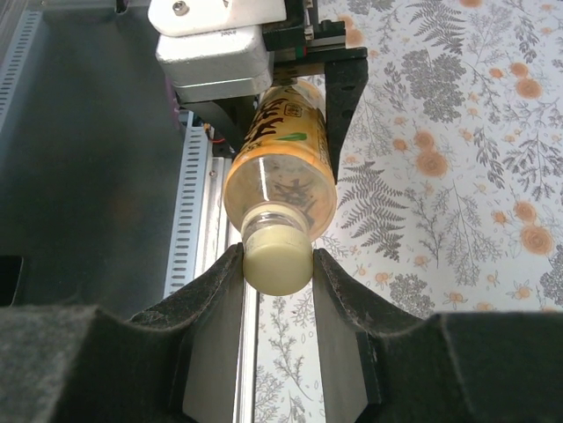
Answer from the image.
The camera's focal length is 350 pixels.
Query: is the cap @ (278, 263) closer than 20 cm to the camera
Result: Yes
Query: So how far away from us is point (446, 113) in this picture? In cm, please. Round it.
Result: 56
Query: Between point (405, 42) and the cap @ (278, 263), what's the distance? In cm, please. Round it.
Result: 62
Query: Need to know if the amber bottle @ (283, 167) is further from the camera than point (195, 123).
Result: No
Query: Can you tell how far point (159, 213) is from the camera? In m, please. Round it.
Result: 0.52
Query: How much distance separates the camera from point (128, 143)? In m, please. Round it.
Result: 0.57
